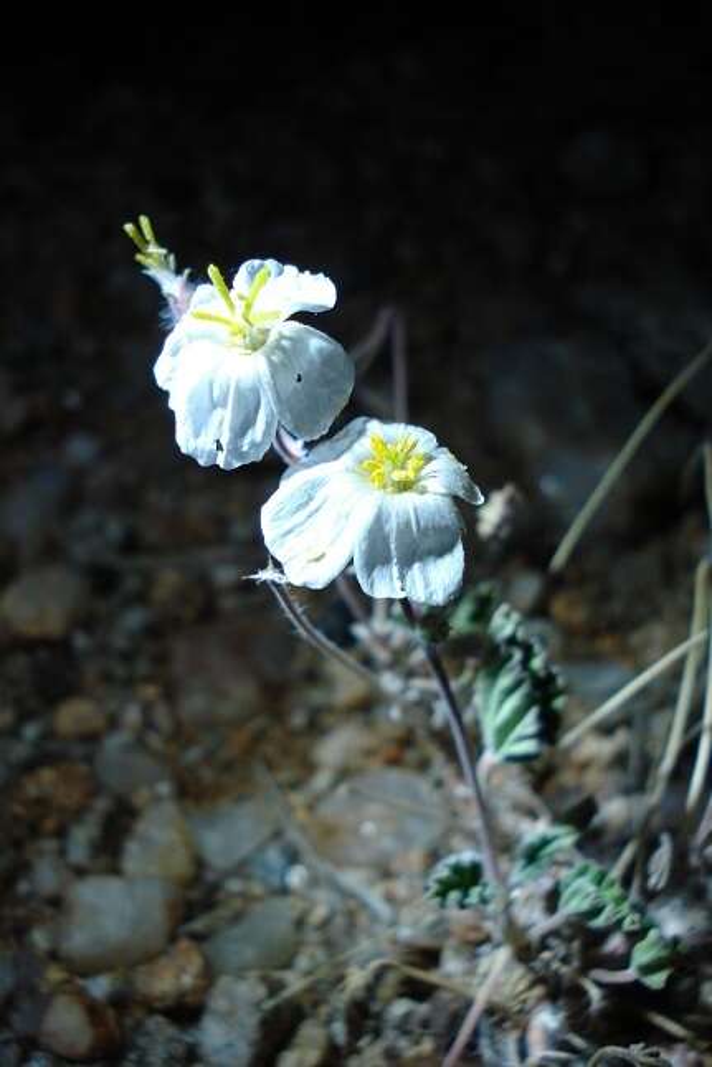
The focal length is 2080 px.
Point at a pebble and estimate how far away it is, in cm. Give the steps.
Pixel: (379, 818)
Endpoints: (314, 834), (441, 803)
Apparent size = √((441 − 314)² + (834 − 803)²) = 131 px
Physical size ≈ 1.9 cm
Distance from the camera = focal length × physical size ÷ apparent size = 2080 × 1.9 ÷ 131 = 30.2 cm
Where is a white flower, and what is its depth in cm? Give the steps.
Pixel: (374, 514)
Endpoints: (263, 512), (481, 502)
Apparent size = √((481 − 263)² + (512 − 502)²) = 218 px
Physical size ≈ 2.4 cm
Distance from the camera = focal length × physical size ÷ apparent size = 2080 × 2.4 ÷ 218 = 22.9 cm
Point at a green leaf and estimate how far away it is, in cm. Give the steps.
Pixel: (516, 691)
Endpoints: (507, 605), (521, 760)
Apparent size = √((521 − 507)² + (760 − 605)²) = 156 px
Physical size ≈ 2.0 cm
Distance from the camera = focal length × physical size ÷ apparent size = 2080 × 2.0 ÷ 156 = 26.7 cm
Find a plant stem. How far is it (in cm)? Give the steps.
Pixel: (463, 762)
Endpoints: (407, 600), (506, 927)
Apparent size = √((506 − 407)² + (927 − 600)²) = 342 px
Physical size ≈ 4.2 cm
Distance from the camera = focal length × physical size ÷ apparent size = 2080 × 4.2 ÷ 342 = 25.5 cm
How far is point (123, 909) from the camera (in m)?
0.282
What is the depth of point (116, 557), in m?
0.340
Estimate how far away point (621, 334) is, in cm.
36.9
